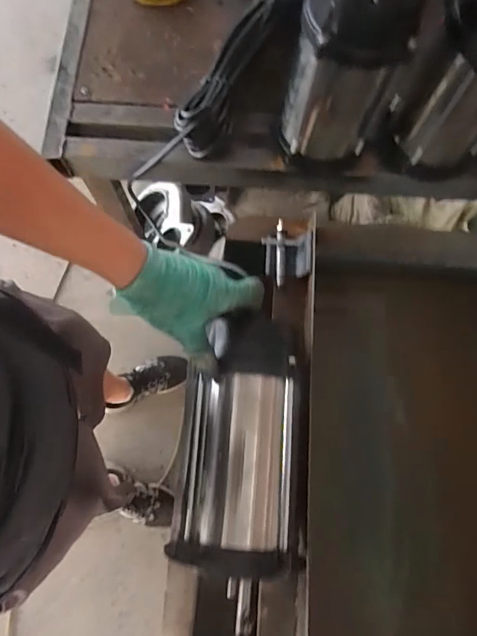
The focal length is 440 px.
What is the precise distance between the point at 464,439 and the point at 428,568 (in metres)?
0.23

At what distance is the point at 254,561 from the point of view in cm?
40.0

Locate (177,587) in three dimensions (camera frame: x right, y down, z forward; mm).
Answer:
(-72, 319, 516)

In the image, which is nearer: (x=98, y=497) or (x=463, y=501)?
(x=98, y=497)

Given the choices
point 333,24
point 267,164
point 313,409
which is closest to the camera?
point 333,24

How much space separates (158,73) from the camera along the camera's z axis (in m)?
0.70

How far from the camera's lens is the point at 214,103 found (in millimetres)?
631

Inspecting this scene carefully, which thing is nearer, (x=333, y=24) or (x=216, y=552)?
(x=216, y=552)

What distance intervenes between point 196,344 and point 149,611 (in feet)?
3.66

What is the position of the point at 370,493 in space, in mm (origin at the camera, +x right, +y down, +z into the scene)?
(237, 315, 788)

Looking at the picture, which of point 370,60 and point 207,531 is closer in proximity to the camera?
point 207,531

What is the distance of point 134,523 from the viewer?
1.25 meters

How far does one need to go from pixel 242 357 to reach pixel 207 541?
0.587 ft

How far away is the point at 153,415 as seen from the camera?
4.368 feet

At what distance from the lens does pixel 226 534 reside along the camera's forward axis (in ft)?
1.36

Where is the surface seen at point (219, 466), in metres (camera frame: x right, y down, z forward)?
(-0.020, 0.150, 0.441)

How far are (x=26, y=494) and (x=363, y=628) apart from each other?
0.55 m

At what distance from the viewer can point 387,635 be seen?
2.081ft

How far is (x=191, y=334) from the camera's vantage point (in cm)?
43.3

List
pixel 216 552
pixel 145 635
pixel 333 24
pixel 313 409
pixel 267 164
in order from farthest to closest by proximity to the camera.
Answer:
pixel 145 635 → pixel 313 409 → pixel 267 164 → pixel 333 24 → pixel 216 552

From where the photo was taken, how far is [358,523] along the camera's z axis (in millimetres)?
761

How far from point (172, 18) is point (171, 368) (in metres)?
0.91

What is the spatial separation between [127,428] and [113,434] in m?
0.04
